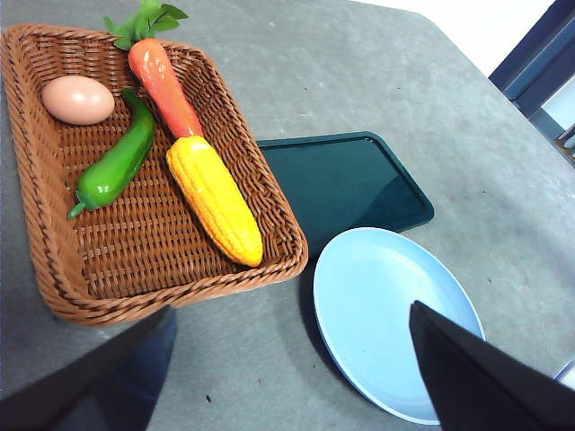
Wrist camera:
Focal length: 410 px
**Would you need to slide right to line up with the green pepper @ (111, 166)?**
no

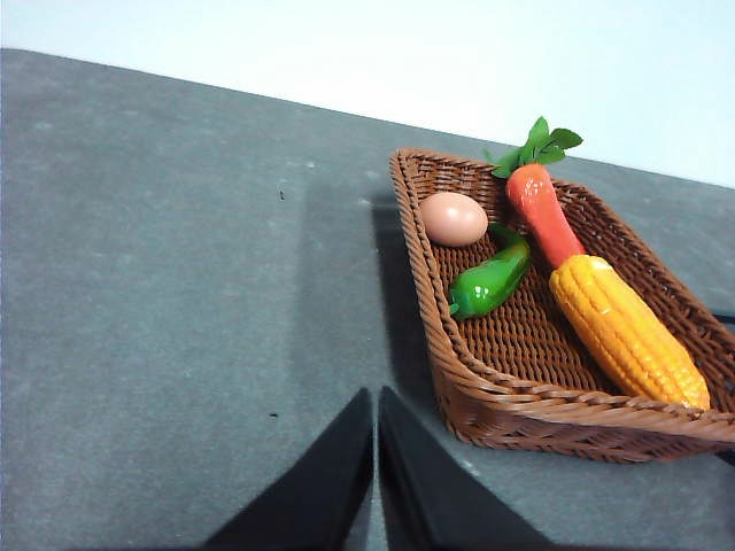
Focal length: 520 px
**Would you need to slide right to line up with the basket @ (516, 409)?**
yes

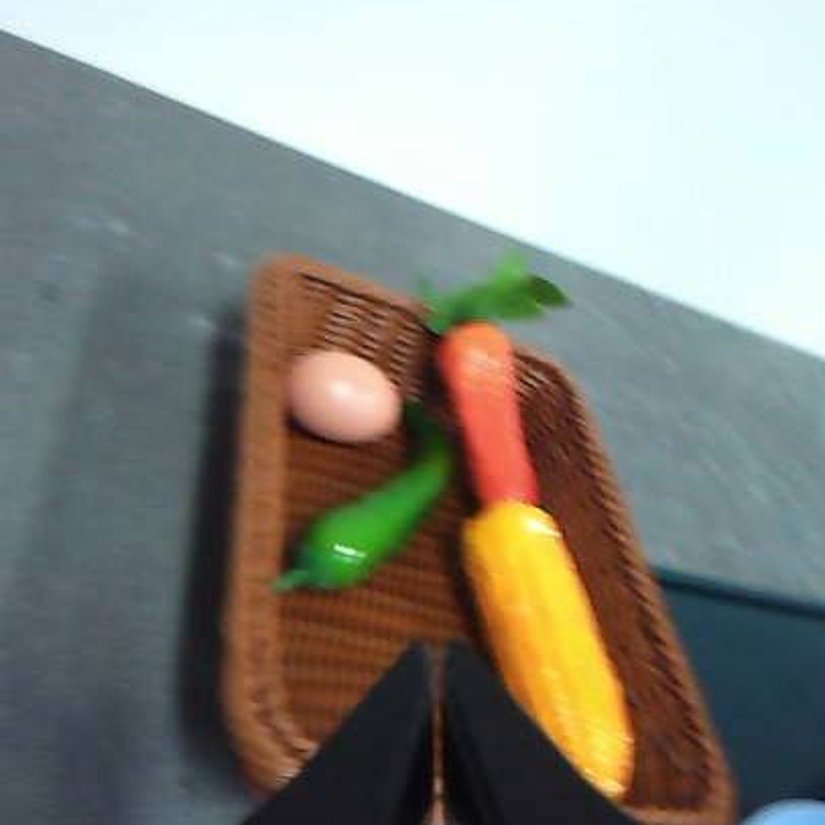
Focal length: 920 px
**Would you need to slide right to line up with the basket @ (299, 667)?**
no

